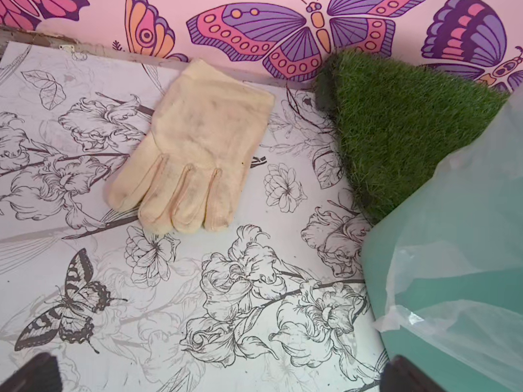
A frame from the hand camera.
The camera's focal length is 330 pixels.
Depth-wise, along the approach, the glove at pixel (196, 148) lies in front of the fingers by 31.1 centimetres.
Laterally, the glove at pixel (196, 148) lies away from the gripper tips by 3.2 centimetres left.
